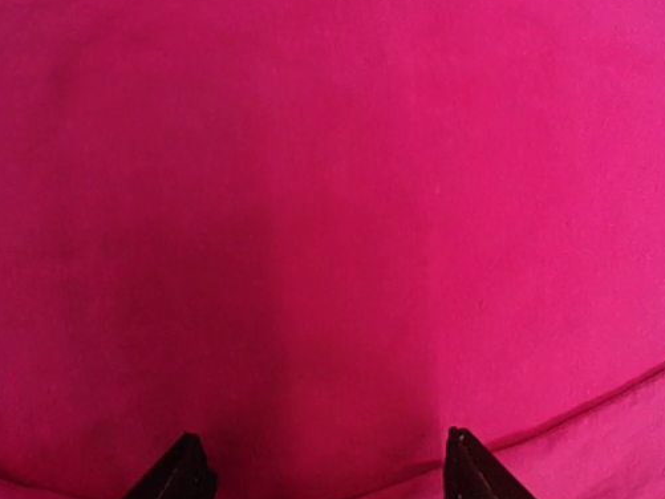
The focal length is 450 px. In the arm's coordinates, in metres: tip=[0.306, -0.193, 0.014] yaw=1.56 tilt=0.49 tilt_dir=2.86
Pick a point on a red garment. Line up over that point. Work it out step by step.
Red garment: pixel (308, 183)
Where the gripper would land: (323, 446)
Gap right in the picture: about -0.003 m
Gap up in the picture: about 0.062 m
Picture right, in the arm's axes = (cos(yaw), sin(yaw)) = (cos(1.56), sin(1.56)) = (0.011, 1.000)
Picture up, in the arm's axes = (-sin(yaw), cos(yaw)) = (-1.000, 0.011)
Move = gap right * picture right + gap up * picture up = -0.003 * (0.011, 1.000) + 0.062 * (-1.000, 0.011) = (-0.062, -0.002) m
Goal = tip + move = (0.306, -0.193) + (-0.062, -0.002) = (0.244, -0.195) m
Distance to move = sqrt((-0.062)^2 + (-0.002)^2) = 0.062 m
Lined up already (within 0.02 m)? 0.062 >= 0.02, so no
